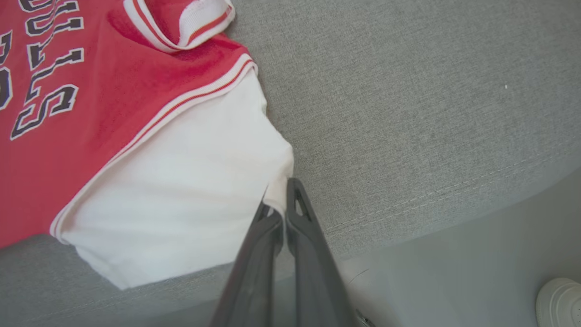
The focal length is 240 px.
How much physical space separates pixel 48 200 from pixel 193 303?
142mm

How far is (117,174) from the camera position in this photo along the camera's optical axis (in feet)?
0.57

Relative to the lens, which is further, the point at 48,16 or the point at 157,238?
the point at 48,16

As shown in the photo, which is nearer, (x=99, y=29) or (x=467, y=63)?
(x=467, y=63)

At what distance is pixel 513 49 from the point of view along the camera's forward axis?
0.16 metres

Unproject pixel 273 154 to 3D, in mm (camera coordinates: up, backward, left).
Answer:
(6, -165, 12)

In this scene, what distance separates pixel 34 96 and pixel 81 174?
0.08 metres

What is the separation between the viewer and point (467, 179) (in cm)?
15.7

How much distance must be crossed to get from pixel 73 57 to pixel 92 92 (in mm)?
39

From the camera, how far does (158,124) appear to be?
17.3 centimetres

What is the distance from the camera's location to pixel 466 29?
0.546 ft

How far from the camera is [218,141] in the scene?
17.3 centimetres

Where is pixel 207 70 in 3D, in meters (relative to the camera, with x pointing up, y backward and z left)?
(0.070, -0.181, 0.062)

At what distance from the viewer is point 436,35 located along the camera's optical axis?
0.17 meters

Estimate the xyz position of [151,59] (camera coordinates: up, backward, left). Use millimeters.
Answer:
(78, -181, 105)

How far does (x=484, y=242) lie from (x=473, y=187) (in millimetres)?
492

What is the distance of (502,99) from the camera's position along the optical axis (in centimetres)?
15.9

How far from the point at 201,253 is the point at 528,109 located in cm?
25.8

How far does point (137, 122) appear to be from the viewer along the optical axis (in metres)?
0.18

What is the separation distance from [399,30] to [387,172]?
102 mm
